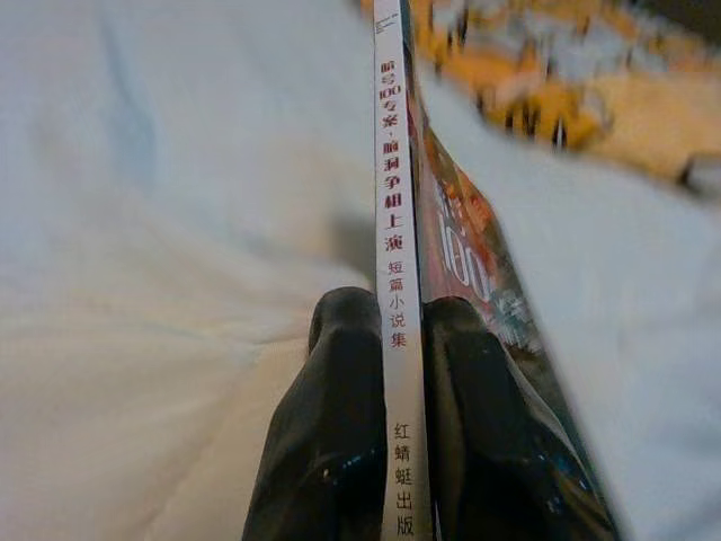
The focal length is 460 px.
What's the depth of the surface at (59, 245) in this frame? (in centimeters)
around 18.0 cm
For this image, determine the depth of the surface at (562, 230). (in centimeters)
around 29.8 cm
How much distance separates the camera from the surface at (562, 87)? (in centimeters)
around 40.8 cm
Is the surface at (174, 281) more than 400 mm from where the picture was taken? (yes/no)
no
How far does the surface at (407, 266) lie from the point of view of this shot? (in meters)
around 0.091 m
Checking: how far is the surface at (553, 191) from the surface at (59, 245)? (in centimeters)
around 30.6 cm
